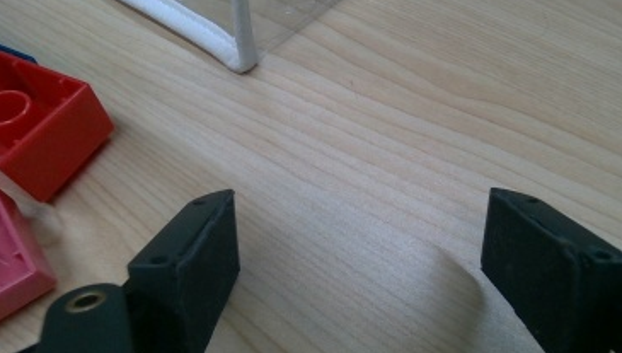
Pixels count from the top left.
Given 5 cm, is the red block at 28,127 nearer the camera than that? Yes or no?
No.
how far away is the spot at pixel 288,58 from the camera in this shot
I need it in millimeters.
152 mm.
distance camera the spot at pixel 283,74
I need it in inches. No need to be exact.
6 in.
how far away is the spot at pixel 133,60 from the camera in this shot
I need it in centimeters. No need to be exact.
15 cm.
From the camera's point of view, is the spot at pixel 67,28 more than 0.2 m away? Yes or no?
No.
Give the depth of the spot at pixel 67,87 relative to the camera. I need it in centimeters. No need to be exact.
11 cm.
